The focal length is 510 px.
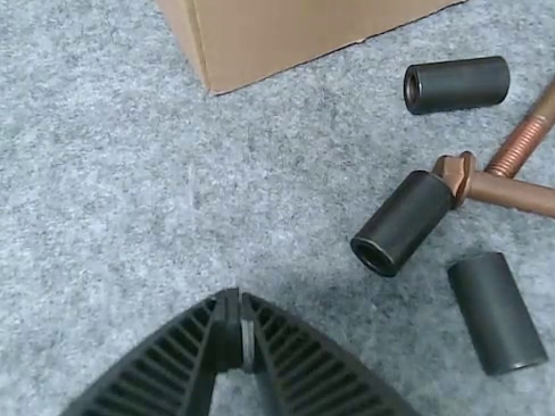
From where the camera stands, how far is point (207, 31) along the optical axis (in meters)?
0.167

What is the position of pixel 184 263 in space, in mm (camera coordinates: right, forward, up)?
(-32, 174, -19)

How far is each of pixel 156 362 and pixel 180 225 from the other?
0.082 meters

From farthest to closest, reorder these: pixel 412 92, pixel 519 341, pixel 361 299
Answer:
1. pixel 412 92
2. pixel 361 299
3. pixel 519 341

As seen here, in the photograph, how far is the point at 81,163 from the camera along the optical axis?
19.1 centimetres

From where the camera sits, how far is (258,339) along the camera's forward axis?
11.1cm

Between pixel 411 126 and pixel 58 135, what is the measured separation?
0.135 m

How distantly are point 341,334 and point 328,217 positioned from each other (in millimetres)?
41

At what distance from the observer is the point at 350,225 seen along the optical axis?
18.0cm

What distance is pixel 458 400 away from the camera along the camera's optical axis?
0.510ft

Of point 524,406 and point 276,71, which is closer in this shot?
point 524,406

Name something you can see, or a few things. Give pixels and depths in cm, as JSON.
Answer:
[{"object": "box", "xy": [364, 1], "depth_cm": 18.8}]

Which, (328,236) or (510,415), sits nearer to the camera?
(510,415)

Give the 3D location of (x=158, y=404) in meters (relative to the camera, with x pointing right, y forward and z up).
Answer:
(-0.021, 0.091, -0.035)

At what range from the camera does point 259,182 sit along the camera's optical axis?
0.617ft

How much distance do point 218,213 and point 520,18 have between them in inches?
6.12

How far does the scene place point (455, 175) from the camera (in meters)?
0.172

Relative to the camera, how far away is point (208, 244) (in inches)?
6.97
